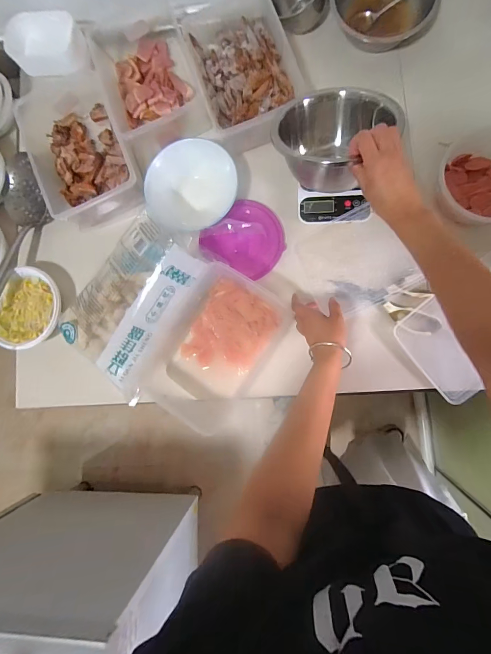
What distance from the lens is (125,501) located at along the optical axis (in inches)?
65.03

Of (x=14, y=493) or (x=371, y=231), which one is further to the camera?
(x=14, y=493)

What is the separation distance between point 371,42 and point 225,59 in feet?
0.92

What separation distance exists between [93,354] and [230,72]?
595mm

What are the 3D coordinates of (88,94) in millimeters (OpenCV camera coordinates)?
(-320, -476, 673)

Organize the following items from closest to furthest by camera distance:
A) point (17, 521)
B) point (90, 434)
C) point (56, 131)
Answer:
point (56, 131)
point (17, 521)
point (90, 434)

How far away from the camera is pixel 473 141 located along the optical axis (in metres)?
0.59

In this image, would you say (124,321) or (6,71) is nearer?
(124,321)

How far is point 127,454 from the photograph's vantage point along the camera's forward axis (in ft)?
4.92

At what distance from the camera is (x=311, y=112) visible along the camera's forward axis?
1.659ft

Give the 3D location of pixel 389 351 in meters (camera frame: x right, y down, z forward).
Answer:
(0.259, 0.044, 0.592)

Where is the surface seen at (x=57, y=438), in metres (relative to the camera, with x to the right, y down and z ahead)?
(-0.846, 0.499, 1.556)

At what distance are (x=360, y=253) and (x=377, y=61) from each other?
1.372 feet

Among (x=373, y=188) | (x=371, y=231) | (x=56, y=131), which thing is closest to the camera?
(x=373, y=188)

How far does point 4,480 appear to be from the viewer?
1477mm

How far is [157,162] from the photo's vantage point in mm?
600

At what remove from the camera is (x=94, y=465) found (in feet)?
4.84

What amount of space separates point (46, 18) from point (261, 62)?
46.6 centimetres

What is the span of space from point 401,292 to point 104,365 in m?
0.54

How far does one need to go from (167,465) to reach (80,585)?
1.982 ft

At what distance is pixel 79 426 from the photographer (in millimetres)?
1585

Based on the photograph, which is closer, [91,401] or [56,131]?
[56,131]

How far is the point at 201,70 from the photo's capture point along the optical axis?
648 millimetres
